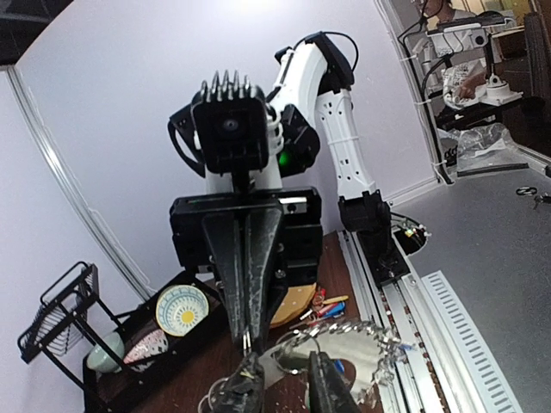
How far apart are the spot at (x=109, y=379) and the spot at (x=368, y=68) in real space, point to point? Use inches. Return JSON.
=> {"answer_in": 39.1}
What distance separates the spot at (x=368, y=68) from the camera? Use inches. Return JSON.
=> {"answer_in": 24.1}
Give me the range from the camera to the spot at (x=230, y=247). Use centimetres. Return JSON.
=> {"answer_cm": 15.0}
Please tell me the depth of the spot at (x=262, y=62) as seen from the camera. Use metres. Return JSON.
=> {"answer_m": 0.617}
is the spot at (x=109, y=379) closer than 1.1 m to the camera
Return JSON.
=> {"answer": true}
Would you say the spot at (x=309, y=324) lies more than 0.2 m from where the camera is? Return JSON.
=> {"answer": true}
